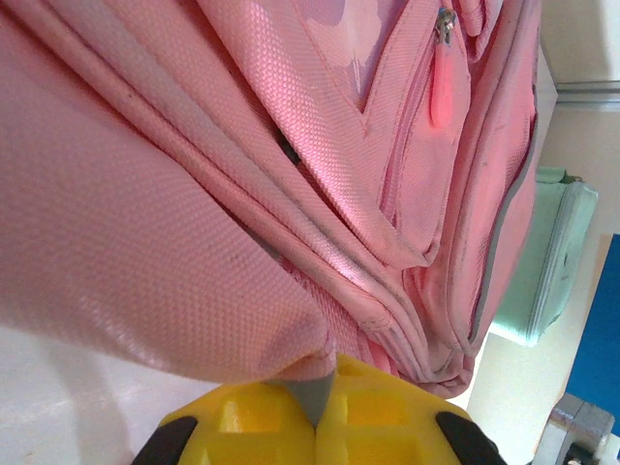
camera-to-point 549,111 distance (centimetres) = 65.0
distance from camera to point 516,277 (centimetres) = 49.5
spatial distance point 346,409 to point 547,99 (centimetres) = 73.0
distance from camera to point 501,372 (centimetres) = 71.6
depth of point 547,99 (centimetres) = 63.1
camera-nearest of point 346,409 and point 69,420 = point 346,409
